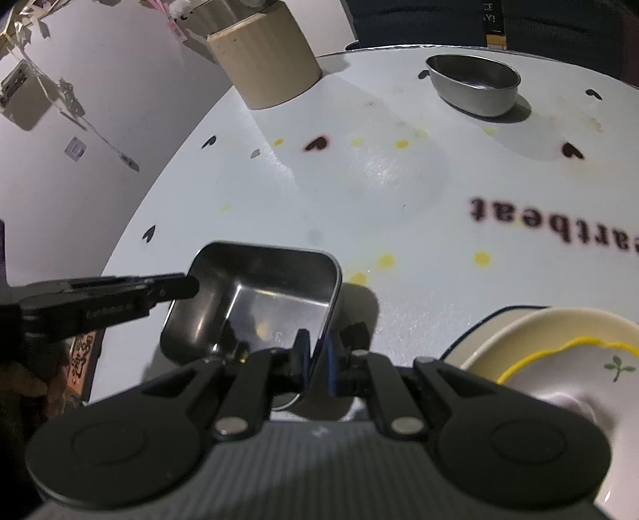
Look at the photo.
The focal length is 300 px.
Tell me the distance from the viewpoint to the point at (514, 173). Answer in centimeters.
roughly 22.8 centimeters
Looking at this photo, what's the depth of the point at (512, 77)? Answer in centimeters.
roughly 23.5 centimeters
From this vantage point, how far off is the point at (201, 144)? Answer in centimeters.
roughly 45.2 centimeters
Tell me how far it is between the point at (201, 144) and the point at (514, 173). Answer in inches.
roughly 18.5 inches
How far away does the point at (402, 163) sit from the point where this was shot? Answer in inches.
roughly 11.0 inches
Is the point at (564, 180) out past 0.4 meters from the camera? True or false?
false
